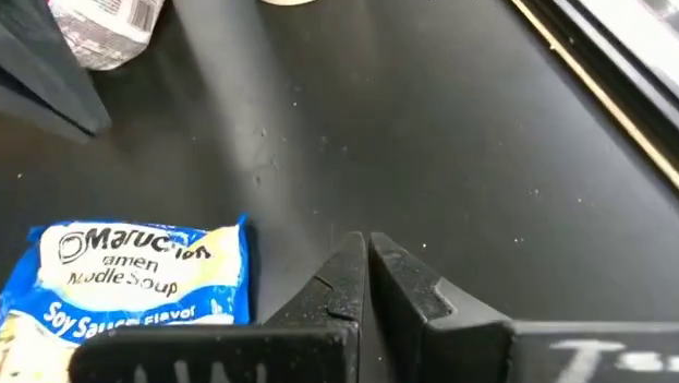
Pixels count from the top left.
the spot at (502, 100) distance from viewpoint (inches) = 9.1
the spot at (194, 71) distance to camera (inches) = 11.0
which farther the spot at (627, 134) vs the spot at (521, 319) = spot at (627, 134)
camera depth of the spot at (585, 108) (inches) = 8.6
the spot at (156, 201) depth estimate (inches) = 9.3
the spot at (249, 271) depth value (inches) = 8.2
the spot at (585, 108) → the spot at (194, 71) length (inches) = 11.0
